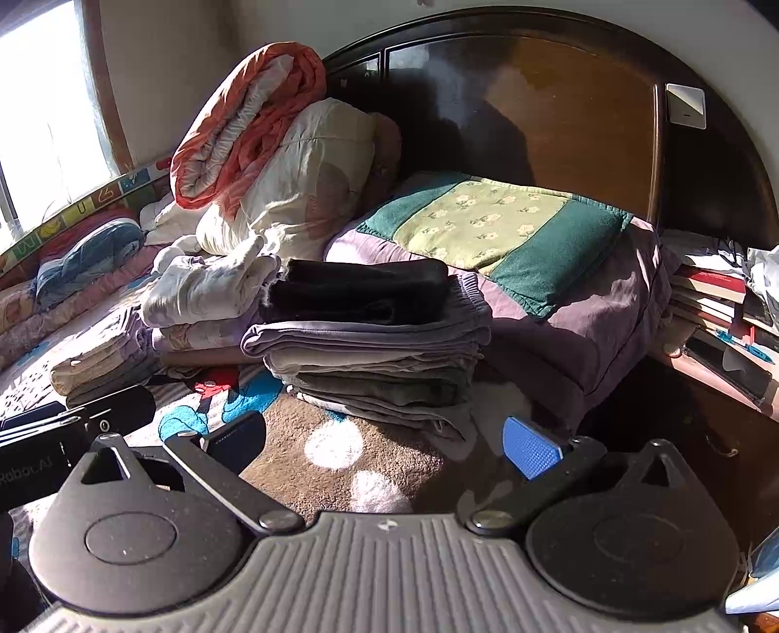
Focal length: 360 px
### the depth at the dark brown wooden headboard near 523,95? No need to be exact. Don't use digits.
Six hundred one millimetres.

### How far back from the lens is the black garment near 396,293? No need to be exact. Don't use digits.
Three hundred seventy-nine millimetres.

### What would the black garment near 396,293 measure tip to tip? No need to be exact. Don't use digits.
Two hundred seven millimetres.

